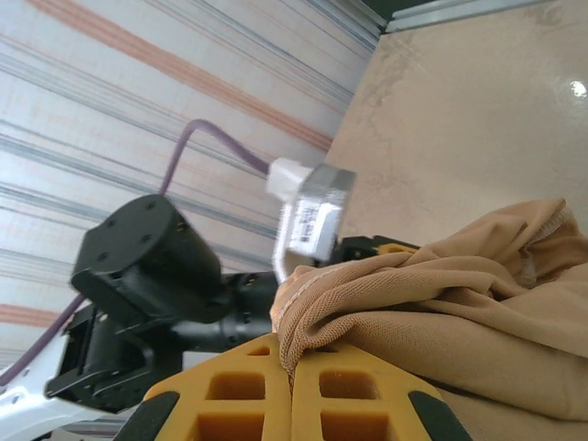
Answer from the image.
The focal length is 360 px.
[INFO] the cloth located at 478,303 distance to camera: 4 inches
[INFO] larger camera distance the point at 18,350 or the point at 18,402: The point at 18,350
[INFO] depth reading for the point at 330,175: 8 inches
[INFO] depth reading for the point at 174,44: 24 inches
